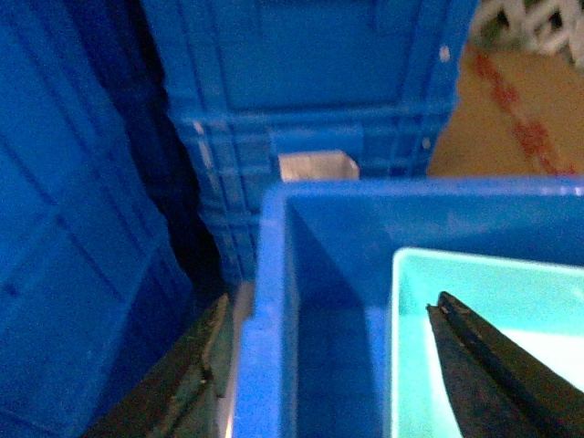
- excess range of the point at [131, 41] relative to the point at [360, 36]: 5.4cm
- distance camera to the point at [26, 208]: 27.5cm
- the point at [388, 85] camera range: 38.0cm
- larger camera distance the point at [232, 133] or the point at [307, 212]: the point at [232, 133]
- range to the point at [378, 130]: 41.0cm
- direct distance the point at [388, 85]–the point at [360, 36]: 6.0cm
